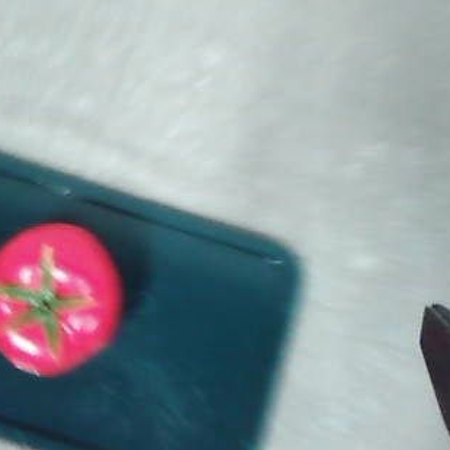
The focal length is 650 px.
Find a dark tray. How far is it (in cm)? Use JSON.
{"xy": [163, 411], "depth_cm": 38.9}
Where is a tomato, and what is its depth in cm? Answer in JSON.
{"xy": [50, 285], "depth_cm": 34.3}
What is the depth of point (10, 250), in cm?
35.0
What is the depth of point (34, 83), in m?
0.445
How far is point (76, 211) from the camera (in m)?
0.419
